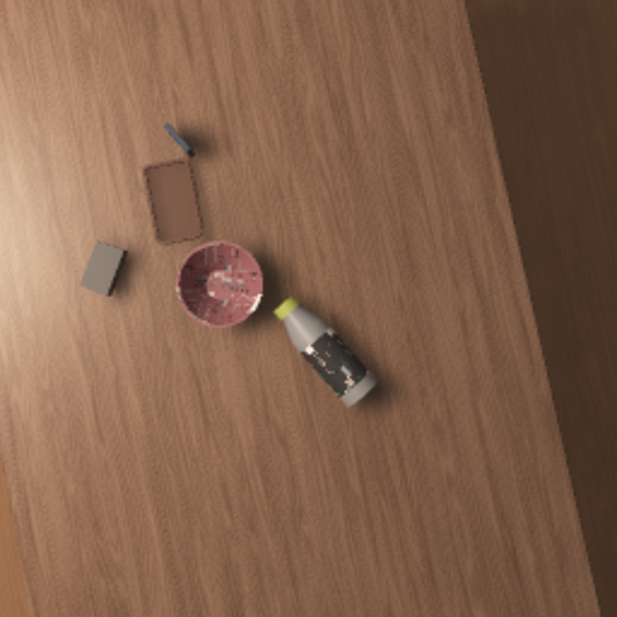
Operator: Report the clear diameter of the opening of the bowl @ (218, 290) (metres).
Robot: about 0.093 meters
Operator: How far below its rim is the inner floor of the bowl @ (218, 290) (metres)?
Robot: about 0.040 meters
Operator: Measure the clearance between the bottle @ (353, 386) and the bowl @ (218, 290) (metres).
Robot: about 0.023 meters
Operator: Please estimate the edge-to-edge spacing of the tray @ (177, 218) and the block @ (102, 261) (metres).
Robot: about 0.036 meters
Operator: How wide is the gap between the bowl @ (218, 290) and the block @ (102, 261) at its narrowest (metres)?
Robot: about 0.070 meters
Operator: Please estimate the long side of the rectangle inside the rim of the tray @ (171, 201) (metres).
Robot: about 0.088 meters
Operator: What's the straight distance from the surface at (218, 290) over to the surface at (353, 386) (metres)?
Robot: about 0.196 meters
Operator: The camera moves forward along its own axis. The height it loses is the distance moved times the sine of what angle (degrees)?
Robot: about 89°
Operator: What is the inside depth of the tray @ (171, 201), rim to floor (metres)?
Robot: about 0.008 meters
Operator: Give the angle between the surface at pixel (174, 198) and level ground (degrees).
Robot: about 0°
